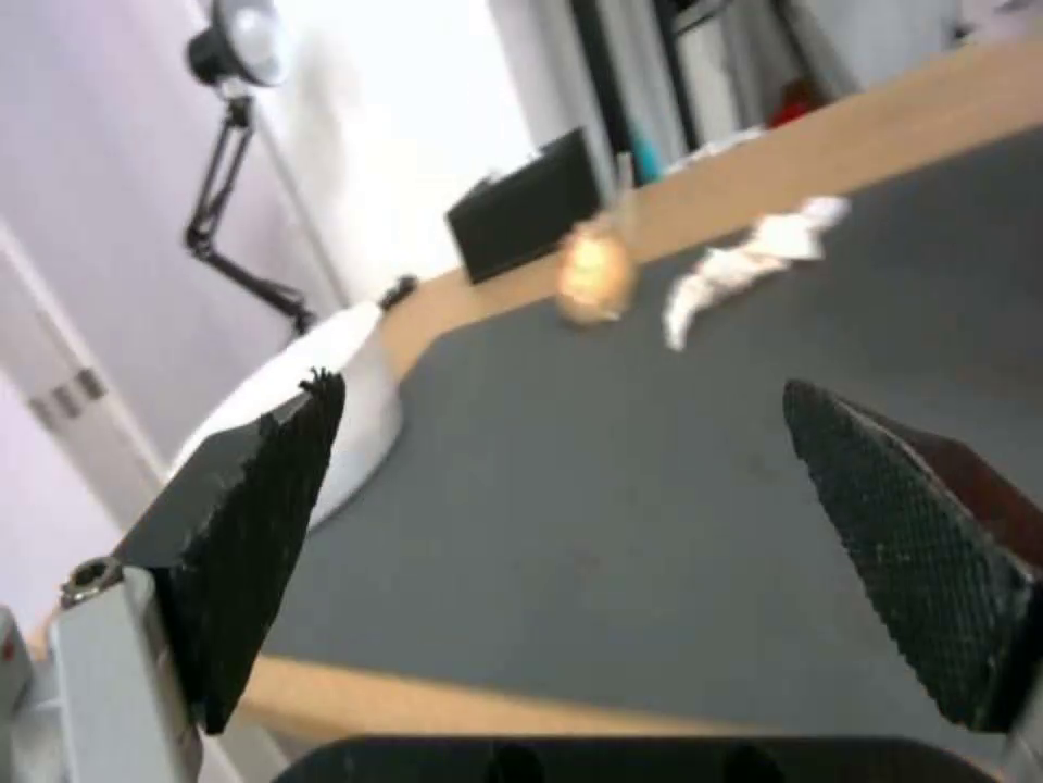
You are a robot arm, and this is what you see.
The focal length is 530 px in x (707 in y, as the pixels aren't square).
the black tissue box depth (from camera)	29.9 inches.
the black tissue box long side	8.4 inches.
